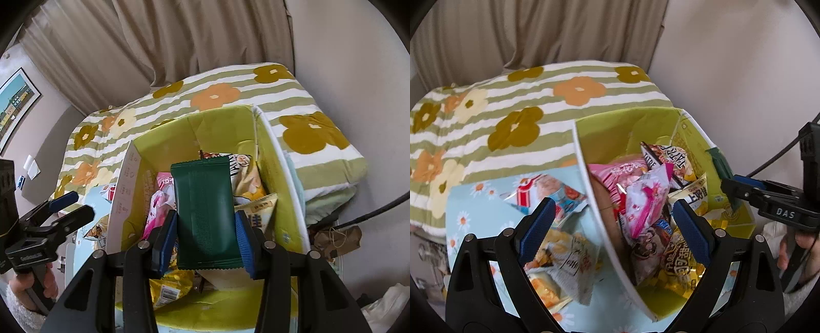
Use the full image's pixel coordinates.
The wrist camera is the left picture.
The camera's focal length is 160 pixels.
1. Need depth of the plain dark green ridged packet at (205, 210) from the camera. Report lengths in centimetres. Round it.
approx. 12 centimetres
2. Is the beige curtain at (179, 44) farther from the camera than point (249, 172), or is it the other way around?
the beige curtain at (179, 44)
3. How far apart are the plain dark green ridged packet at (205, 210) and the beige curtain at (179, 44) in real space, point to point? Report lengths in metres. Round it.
approx. 1.29 metres
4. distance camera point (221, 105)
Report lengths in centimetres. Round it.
approx. 75 centimetres
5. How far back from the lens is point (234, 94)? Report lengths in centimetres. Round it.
approx. 77 centimetres
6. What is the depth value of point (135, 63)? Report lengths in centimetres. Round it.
approx. 101 centimetres
